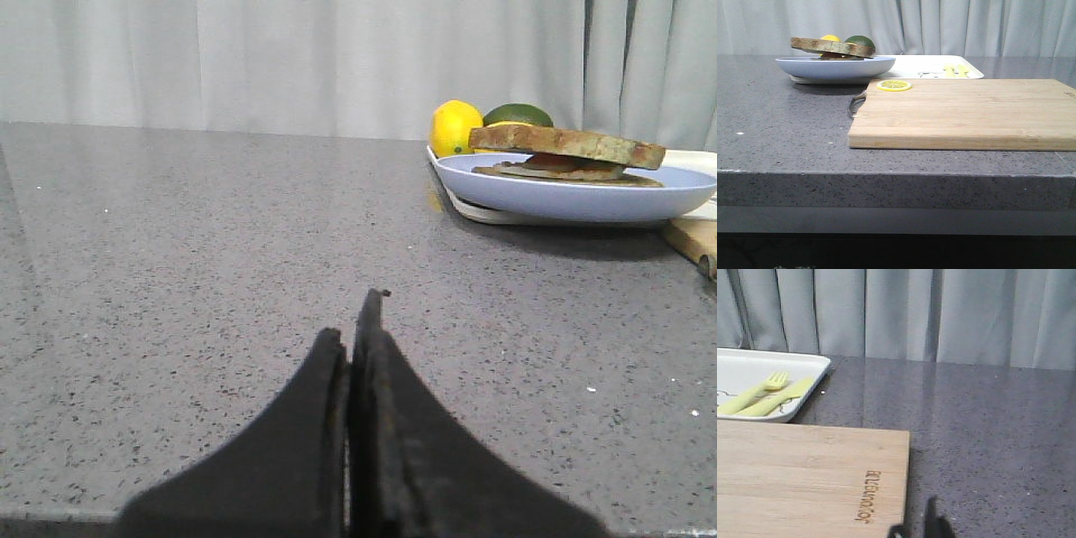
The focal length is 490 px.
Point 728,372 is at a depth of 640 millimetres.
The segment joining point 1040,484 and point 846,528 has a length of 178 millimetres.
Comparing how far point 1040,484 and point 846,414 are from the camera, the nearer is point 1040,484.
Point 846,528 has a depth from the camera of 282 millimetres.
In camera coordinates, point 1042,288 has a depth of 720 millimetres.
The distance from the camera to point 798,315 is 770 millimetres.
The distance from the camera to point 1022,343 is 761 millimetres.
